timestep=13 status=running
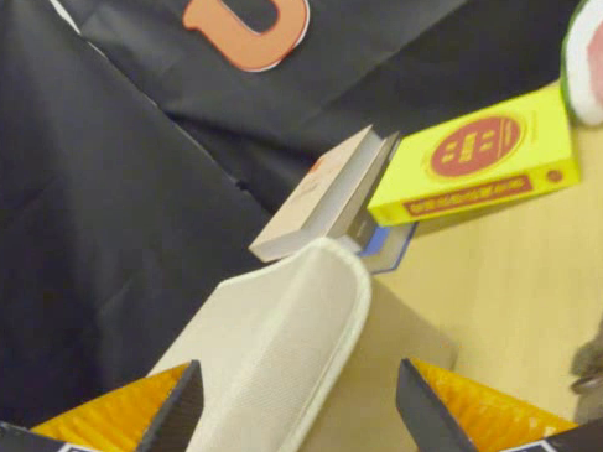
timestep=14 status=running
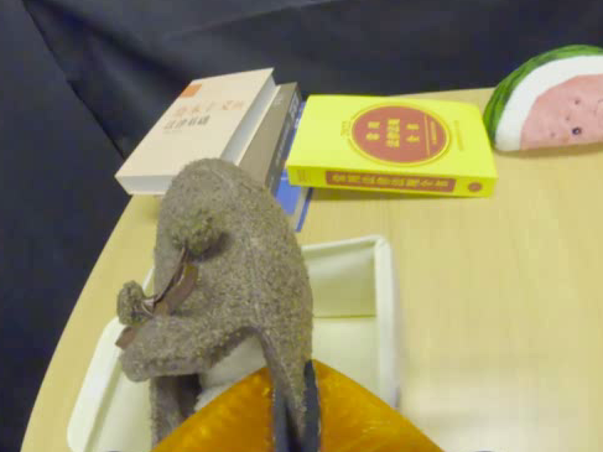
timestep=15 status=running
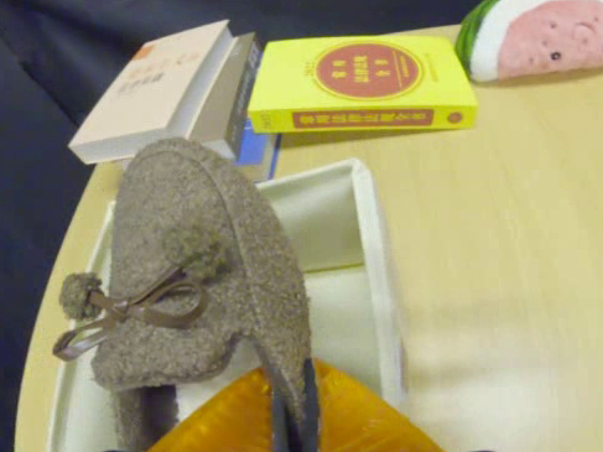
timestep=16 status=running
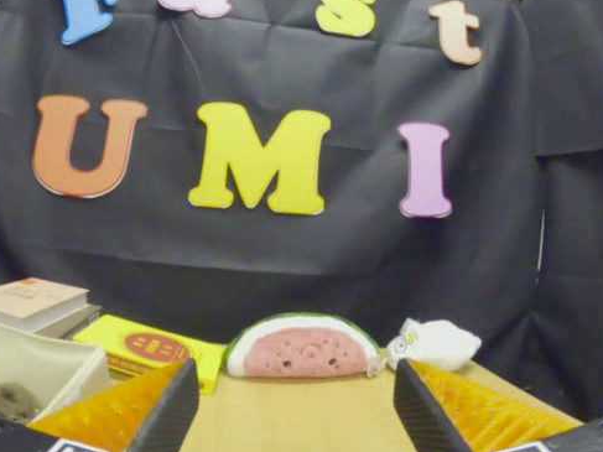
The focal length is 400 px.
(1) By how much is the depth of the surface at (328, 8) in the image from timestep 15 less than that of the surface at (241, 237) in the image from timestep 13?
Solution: 20 inches
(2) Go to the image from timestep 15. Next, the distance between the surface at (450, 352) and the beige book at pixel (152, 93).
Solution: 18 inches
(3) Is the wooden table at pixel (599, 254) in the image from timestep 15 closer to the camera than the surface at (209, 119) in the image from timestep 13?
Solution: Yes
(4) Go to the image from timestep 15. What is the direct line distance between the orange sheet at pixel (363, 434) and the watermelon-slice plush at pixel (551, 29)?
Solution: 21 inches
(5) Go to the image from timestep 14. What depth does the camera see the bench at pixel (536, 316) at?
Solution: 14 inches
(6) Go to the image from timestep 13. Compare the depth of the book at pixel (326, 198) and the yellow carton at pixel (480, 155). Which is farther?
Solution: The book
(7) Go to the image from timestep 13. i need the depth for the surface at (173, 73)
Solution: 41 inches
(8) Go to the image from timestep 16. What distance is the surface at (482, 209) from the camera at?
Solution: 44 inches
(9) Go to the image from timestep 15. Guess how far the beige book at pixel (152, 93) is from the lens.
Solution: 18 inches
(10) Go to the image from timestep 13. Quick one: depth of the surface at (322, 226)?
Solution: 22 inches
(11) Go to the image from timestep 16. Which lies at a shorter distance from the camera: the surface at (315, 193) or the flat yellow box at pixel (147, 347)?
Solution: The flat yellow box at pixel (147, 347)
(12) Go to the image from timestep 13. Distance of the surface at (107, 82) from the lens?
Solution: 44 inches
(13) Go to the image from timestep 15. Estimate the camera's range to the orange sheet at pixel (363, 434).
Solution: 4 inches
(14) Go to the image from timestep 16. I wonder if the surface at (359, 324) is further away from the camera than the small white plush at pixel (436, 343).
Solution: Yes
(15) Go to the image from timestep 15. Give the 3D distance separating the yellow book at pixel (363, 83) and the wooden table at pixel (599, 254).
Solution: 13 inches
